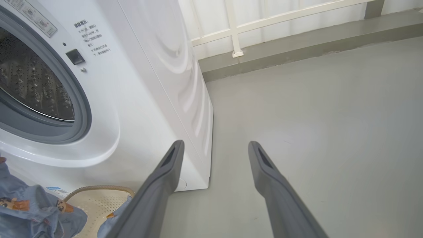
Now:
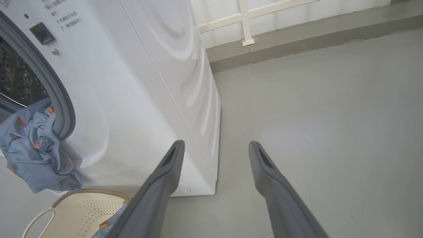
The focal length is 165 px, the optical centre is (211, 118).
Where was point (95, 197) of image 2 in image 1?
[101, 194]
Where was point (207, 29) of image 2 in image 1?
[201, 43]
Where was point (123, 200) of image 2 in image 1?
[127, 194]
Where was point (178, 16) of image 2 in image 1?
[175, 38]
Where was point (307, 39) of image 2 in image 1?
[290, 51]
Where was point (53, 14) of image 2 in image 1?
[89, 45]
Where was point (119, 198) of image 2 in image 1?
[124, 192]
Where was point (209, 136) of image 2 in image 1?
[202, 137]
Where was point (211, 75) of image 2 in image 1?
[203, 84]
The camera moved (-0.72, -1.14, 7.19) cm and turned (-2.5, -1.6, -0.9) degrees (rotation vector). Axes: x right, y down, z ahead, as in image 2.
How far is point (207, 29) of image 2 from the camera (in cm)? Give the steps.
In image 1: (201, 43)
Lens distortion: small
Without the rotation = (201, 43) rotated by (2.5, 1.6, 0.9) degrees = (207, 34)
Shift in y = 34 - 29 = 5 px, too small to triangulate
Depth ≈ 90.1 cm
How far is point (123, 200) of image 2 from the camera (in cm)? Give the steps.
In image 1: (127, 194)
Lens distortion: small
Without the rotation = (127, 194) rotated by (2.5, 1.6, 0.9) degrees = (133, 183)
Shift in y = 183 - 200 = -17 px
Pixels from centre = 183 - 118 = 65 px
Depth = (focal length × move down - pixels from centre × move ahead) / shift = (165 × (-1.14) - 65 × 7.19) / (-17) = (-188.1 - 467.35) / (-17) = -655.45 / (-17) = 38.6 cm
